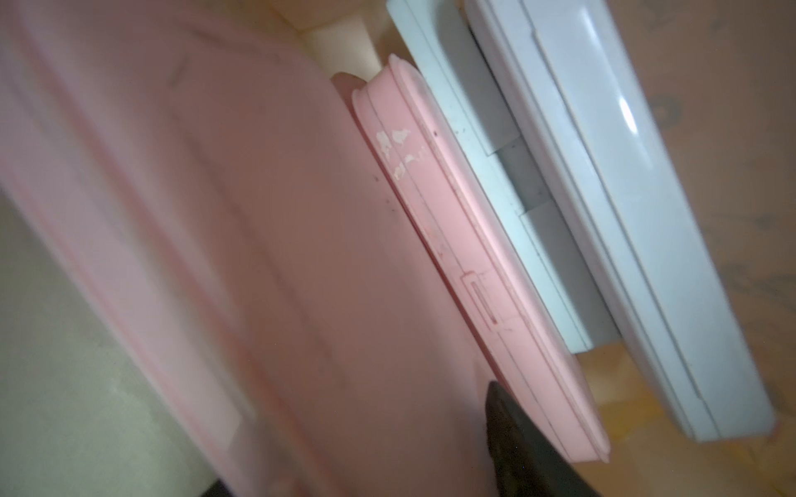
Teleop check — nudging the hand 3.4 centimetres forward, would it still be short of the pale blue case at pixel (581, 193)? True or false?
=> False
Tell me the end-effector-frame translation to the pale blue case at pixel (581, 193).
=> Right by 5.2 centimetres, up by 6.5 centimetres and forward by 1.4 centimetres
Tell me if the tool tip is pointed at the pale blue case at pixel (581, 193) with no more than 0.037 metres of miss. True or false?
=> False
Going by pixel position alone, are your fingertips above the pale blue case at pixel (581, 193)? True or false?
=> False
